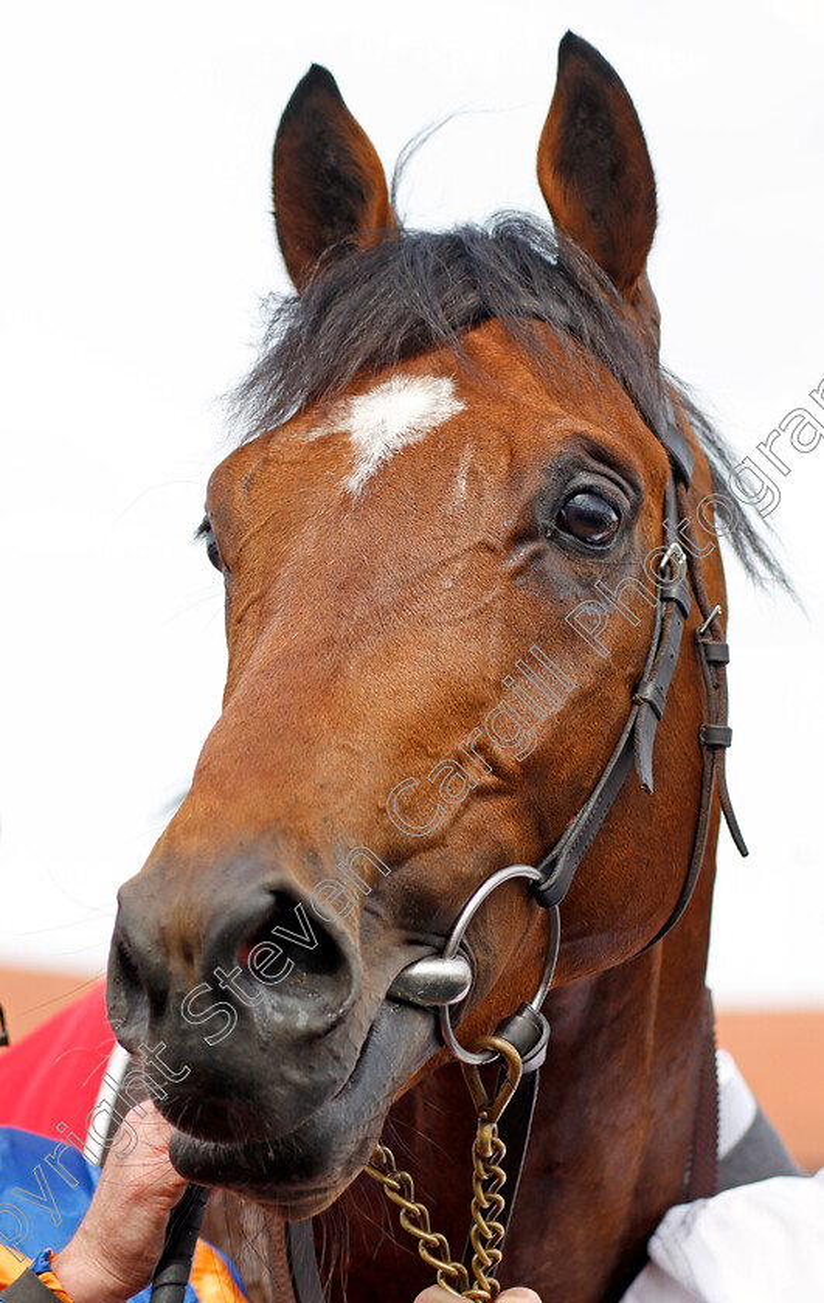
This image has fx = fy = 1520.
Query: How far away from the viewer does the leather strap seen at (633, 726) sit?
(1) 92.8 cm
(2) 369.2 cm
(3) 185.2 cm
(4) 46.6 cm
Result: 1
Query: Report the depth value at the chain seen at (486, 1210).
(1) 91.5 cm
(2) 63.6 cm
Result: 1
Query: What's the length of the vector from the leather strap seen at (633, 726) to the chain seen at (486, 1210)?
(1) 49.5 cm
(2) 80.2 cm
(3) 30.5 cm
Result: 3
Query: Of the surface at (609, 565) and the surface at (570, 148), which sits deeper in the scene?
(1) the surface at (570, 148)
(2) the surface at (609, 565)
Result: 1
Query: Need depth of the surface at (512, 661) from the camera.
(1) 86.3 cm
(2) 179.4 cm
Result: 1
